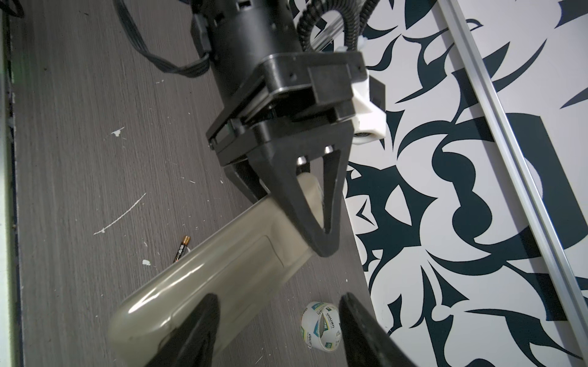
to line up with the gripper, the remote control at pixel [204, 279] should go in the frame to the right.
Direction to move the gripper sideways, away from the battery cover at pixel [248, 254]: right.
